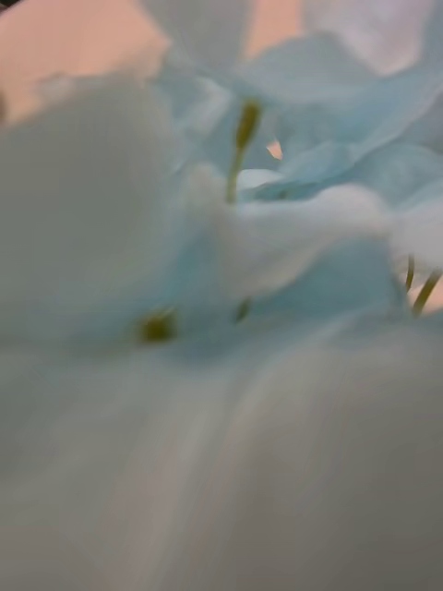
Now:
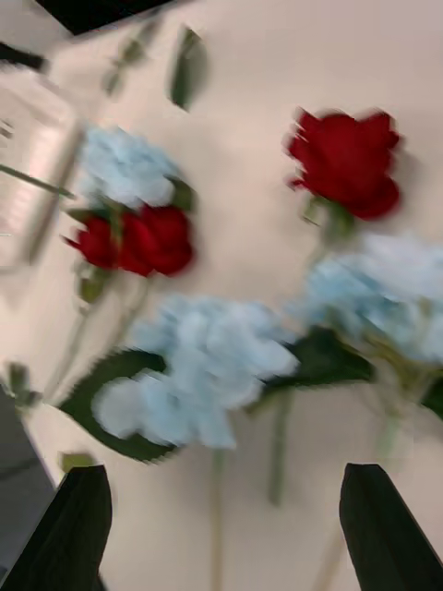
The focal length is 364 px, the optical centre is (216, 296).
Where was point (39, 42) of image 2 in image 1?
out of view
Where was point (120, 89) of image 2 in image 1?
out of view
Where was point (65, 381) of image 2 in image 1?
out of view
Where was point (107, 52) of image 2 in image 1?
out of view
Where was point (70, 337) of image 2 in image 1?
out of view
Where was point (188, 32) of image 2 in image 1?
out of view
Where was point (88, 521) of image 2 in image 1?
on the gripper
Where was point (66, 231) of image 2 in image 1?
out of view
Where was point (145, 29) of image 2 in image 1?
out of view
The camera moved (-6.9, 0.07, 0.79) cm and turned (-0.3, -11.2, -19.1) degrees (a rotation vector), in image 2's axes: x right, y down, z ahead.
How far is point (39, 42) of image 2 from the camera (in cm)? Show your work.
In image 1: out of view, so can't triangulate
Depth ≈ 206.2 cm
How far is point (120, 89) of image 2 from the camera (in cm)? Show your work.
In image 1: out of view, so can't triangulate
Depth ≈ 64.2 cm
